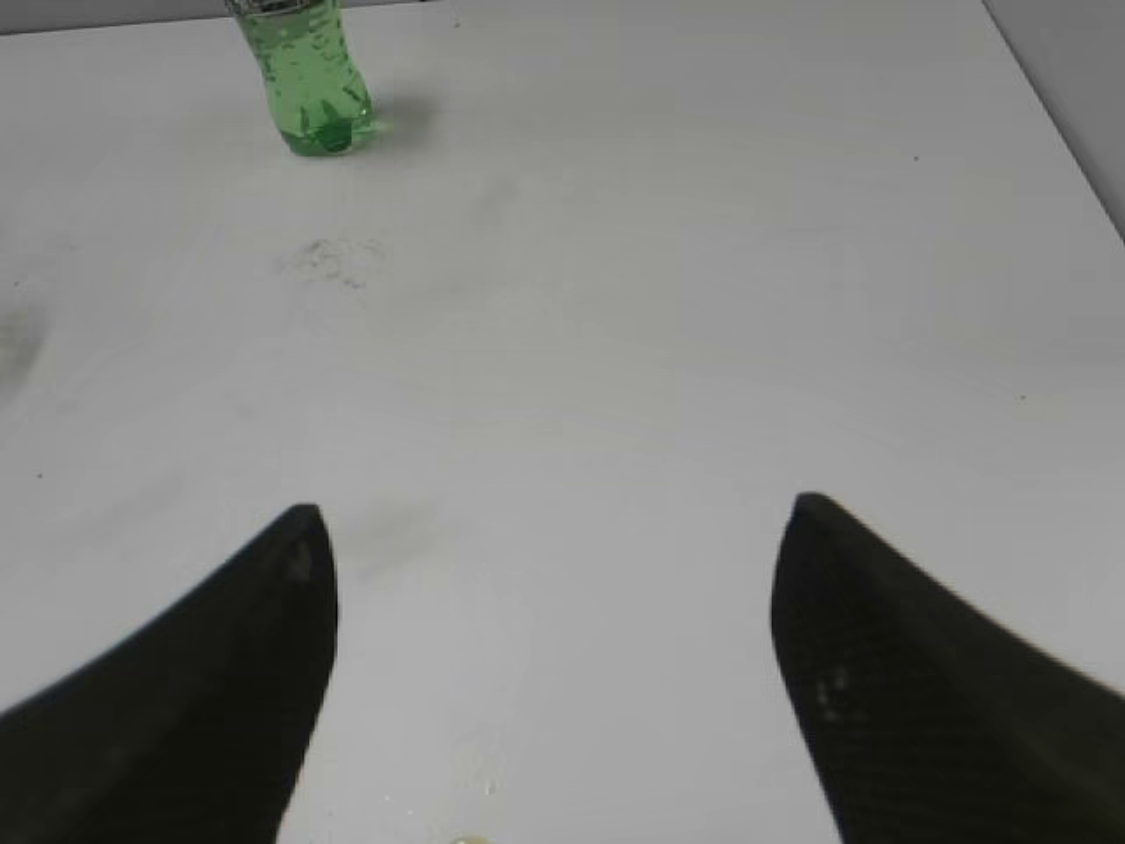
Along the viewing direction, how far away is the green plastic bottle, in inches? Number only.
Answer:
20.2
